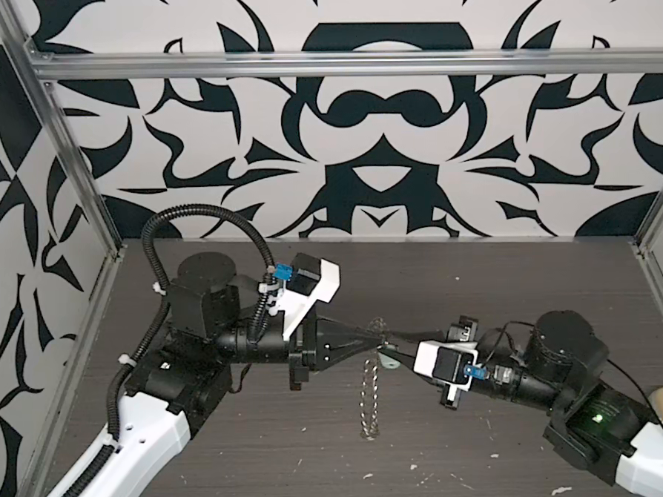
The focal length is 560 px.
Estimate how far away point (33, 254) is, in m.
0.986
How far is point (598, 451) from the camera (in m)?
0.541
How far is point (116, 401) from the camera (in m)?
0.513
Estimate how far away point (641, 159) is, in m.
1.123
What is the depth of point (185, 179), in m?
1.153
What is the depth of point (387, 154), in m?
1.109
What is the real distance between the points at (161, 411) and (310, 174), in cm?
72.2
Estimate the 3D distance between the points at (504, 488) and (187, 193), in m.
0.837
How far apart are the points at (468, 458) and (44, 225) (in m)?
0.857
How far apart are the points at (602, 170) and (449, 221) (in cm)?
32.4
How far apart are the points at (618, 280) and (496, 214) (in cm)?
29.3
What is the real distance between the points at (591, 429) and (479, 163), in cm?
70.7
